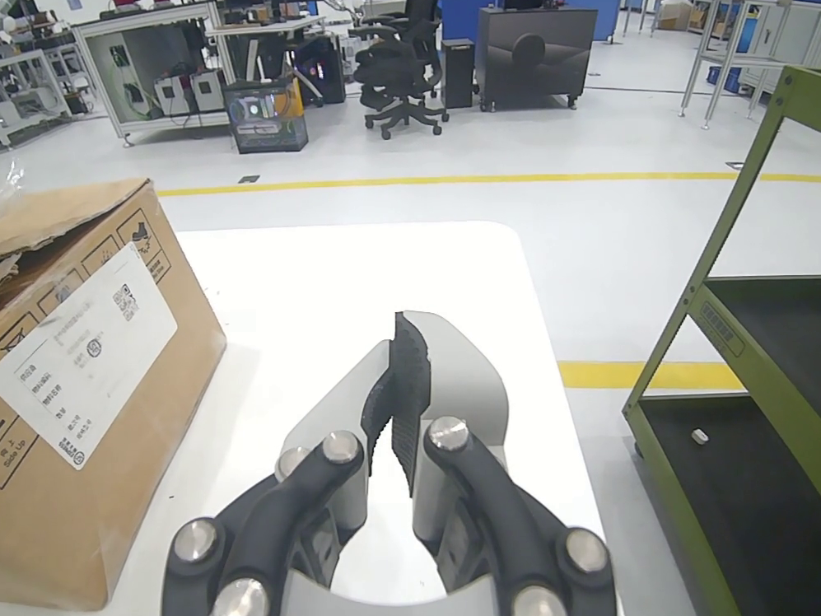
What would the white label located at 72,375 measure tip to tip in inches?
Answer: 4.6
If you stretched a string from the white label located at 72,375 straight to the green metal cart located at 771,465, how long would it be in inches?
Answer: 42.7
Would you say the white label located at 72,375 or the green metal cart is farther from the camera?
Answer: green metal cart
